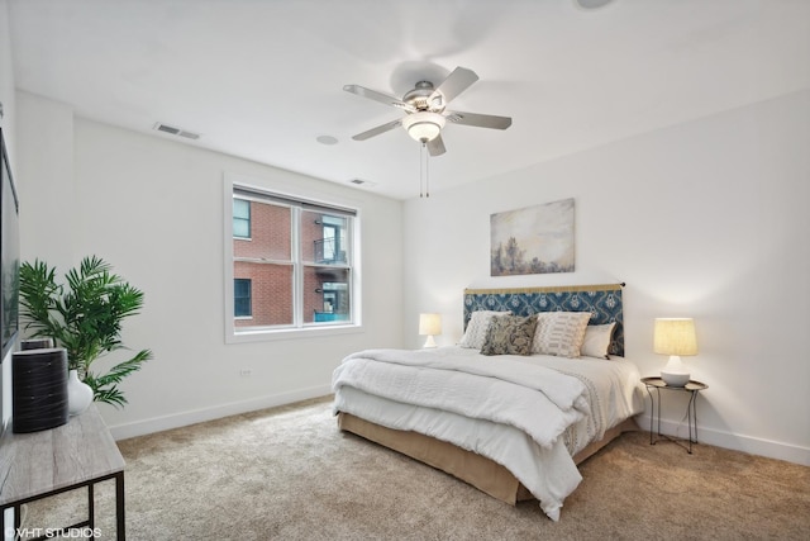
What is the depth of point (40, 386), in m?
1.611
